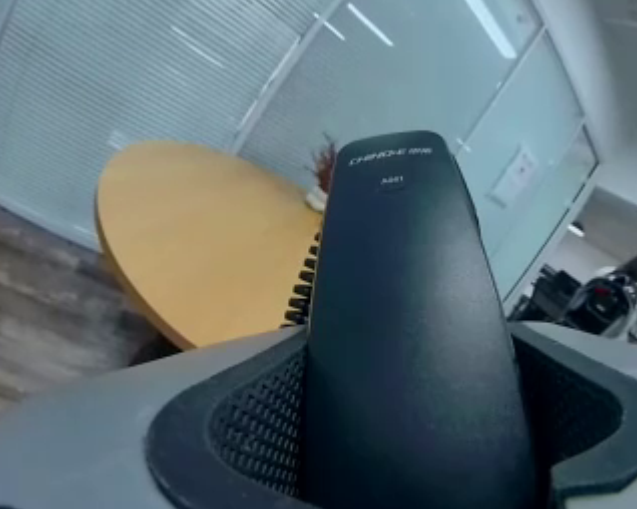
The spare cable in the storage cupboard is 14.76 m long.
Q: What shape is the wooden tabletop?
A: The tabletop looks rounded.
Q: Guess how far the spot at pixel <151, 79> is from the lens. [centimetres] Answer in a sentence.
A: Relative to the camera, the spot at pixel <151, 79> sits at a depth of 98.4 centimeters.
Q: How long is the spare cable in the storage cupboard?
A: 14.76 m
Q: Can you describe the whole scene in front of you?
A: A dark telephone handset stands up close in the middle of my view, between the grey and black parts of my gripper. Behind it is a light wooden table with a small plant near its edge, on a wood-look floor. Glass partitions, some with a striped look, fill the background, and the view is tilted.
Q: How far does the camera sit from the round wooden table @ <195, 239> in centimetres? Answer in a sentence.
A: The scene depth at the round wooden table @ <195, 239> is 58.6 centimeters.
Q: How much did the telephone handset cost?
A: I can't tell from the photo.
